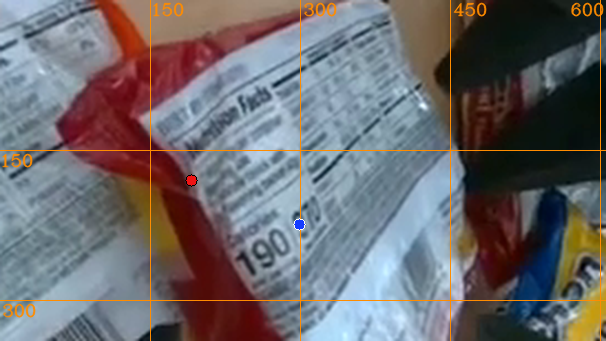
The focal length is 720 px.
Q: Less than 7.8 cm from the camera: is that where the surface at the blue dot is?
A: No
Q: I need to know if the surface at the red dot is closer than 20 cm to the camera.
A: Yes
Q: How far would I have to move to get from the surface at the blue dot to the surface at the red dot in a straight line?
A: 2.7 cm
